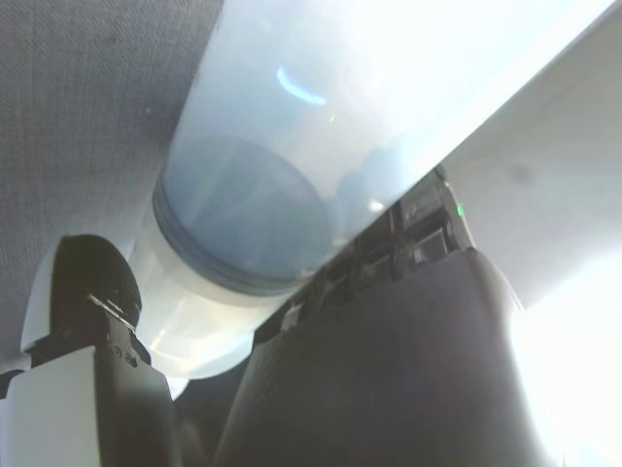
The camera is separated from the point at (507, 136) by 50.6 centimeters.
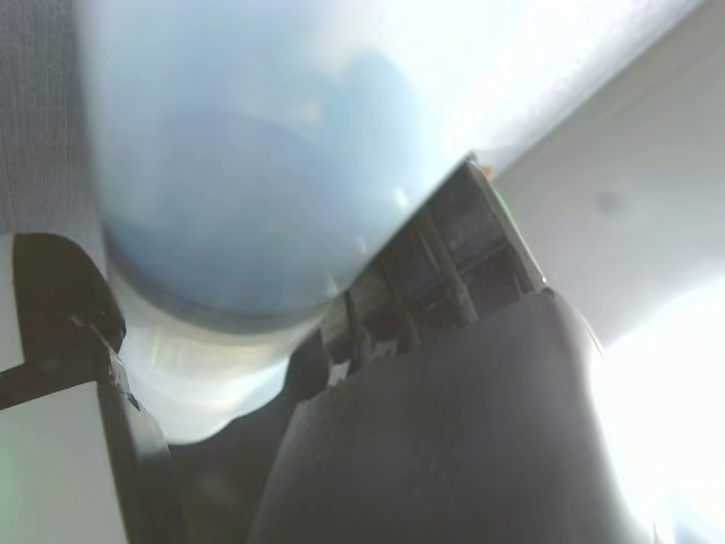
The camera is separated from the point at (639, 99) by 44.1 centimeters.
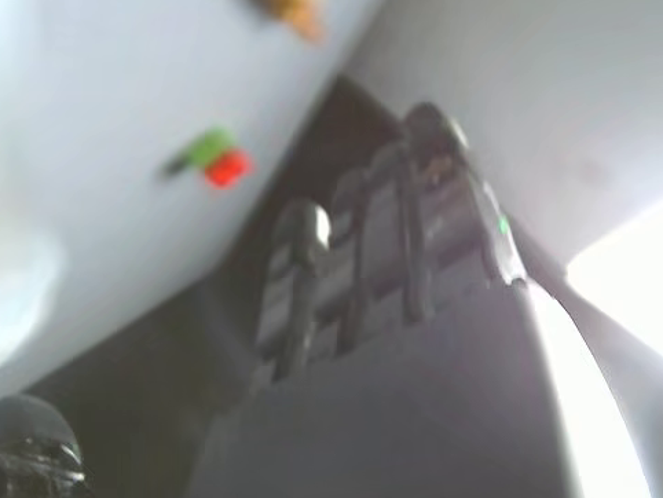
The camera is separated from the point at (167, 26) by 22.5 centimeters.
